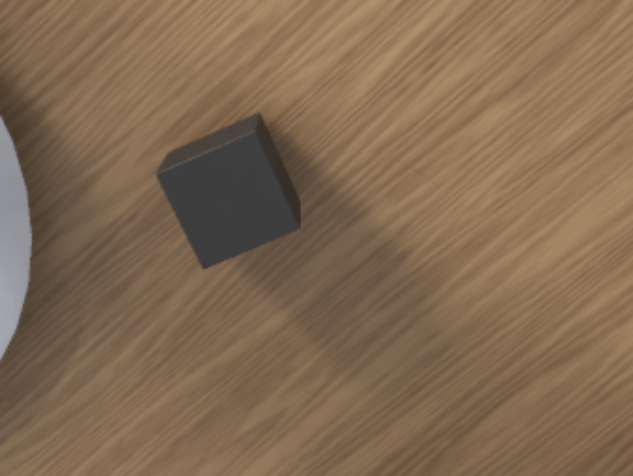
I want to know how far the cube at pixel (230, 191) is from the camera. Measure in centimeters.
Maybe 33.7 centimeters.
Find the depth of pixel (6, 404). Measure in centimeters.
Its depth is about 39.4 centimeters.
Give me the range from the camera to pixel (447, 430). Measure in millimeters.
It's about 399 millimeters away.
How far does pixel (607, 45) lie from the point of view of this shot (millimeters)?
It's 360 millimeters away.
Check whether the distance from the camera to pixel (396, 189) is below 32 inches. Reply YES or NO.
YES
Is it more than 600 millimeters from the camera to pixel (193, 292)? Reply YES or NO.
NO
